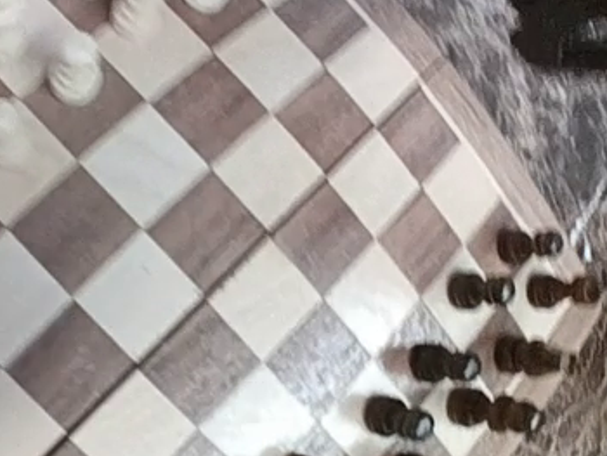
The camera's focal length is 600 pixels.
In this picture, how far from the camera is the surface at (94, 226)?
about 17.5 cm

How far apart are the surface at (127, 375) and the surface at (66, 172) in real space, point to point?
about 6.6 cm

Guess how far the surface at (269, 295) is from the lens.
about 19.6 cm

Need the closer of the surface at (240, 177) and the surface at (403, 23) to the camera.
the surface at (240, 177)

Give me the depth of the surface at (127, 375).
about 17.2 cm

